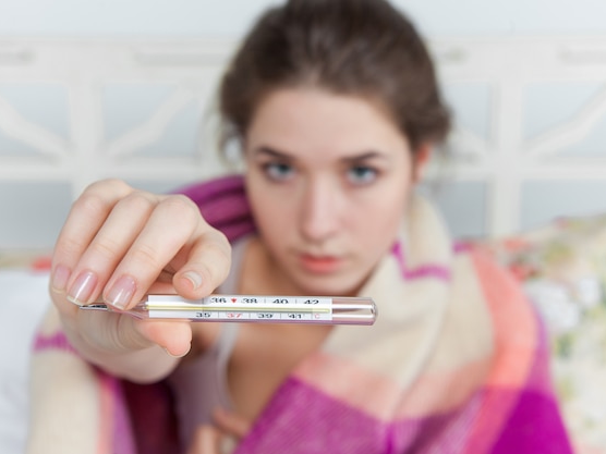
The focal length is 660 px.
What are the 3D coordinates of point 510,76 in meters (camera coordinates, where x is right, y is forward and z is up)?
(0.30, 0.95, 0.22)

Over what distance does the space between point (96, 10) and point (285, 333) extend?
532mm

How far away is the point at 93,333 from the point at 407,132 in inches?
16.1

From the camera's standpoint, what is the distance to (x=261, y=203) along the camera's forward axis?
71 centimetres

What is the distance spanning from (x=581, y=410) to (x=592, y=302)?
0.15 meters

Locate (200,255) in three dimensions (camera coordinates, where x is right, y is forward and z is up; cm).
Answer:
(-6, 37, -2)

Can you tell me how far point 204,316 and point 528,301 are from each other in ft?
1.65

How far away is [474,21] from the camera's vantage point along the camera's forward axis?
0.88m

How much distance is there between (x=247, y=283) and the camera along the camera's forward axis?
2.44 feet

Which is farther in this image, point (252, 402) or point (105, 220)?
point (252, 402)

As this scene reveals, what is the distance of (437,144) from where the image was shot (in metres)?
0.81

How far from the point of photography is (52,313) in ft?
2.08

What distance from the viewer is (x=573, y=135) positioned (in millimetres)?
937

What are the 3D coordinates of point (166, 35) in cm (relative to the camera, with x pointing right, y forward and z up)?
(-20, 95, 27)

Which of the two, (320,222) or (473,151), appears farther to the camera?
(473,151)

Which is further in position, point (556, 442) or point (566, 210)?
point (566, 210)

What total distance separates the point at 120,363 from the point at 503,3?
63 centimetres

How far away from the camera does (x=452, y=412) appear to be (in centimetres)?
65

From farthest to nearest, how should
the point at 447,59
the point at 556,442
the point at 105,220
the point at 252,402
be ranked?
the point at 447,59
the point at 252,402
the point at 556,442
the point at 105,220

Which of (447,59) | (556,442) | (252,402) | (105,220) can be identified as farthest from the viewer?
(447,59)

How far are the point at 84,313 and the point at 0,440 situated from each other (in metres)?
0.24

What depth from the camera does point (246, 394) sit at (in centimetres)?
71

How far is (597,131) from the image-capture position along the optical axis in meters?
0.97
